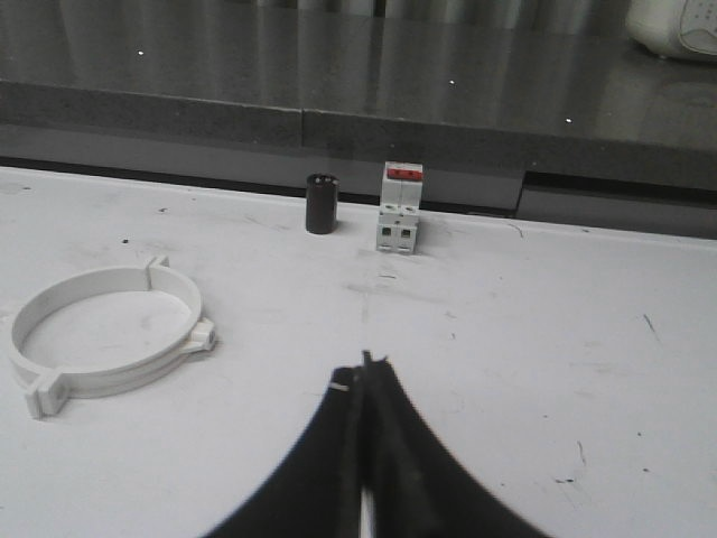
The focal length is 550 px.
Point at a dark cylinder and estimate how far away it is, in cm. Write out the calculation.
Position in the image: (322, 185)
Opposite edges: (319, 233), (323, 174)
Span in the image = sqrt((323 - 319)^2 + (233 - 174)^2) = 59 px
Physical span ≈ 5.6 cm
Distance from the camera = focal length * physical span / span in the image = 550 * 5.6 / 59 = 52.2 cm
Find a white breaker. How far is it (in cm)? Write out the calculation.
Position in the image: (397, 230)
Opposite edges: (394, 251), (404, 164)
Span in the image = sqrt((404 - 394)^2 + (251 - 164)^2) = 88 px
Physical span ≈ 7.8 cm
Distance from the camera = focal length * physical span / span in the image = 550 * 7.8 / 88 = 48.8 cm
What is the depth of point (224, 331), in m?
0.40
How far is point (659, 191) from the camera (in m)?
0.55
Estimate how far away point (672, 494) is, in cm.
30.4
